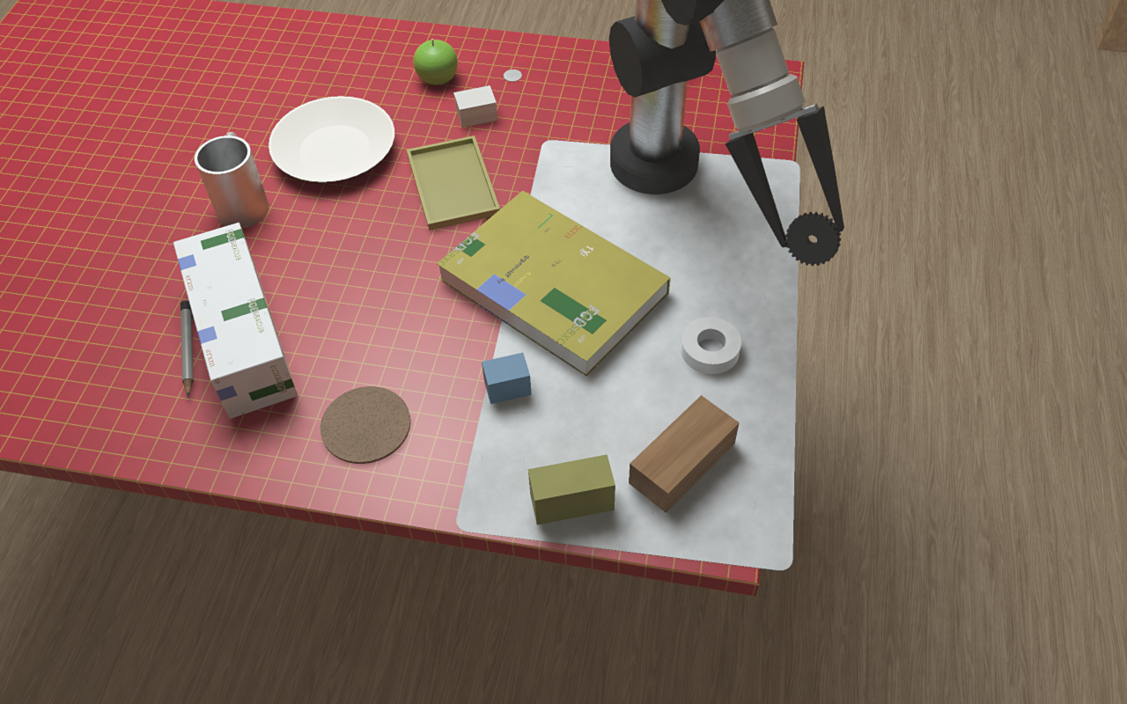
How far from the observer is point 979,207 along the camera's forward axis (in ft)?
7.697

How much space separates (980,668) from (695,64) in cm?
112.6

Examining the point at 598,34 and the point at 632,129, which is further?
the point at 598,34

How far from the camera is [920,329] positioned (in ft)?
7.042

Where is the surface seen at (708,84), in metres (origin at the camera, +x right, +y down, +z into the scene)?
(0.200, -0.370, 1.464)

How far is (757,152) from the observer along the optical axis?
3.418ft

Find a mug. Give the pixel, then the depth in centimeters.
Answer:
(232, 186), 126.2 centimeters

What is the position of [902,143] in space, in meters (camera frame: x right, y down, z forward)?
(0.789, -0.485, 2.472)

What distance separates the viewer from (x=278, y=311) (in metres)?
1.237

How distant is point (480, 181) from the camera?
4.443 feet

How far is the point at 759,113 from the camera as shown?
983 mm

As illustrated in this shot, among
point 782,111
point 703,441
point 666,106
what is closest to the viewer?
point 782,111

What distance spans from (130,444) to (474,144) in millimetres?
566

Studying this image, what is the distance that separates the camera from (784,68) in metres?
0.986

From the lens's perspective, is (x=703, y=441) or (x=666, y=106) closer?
(x=703, y=441)

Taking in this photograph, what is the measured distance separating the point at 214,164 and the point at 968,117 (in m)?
1.881

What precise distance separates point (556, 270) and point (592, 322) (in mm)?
87

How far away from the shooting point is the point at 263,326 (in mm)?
1130
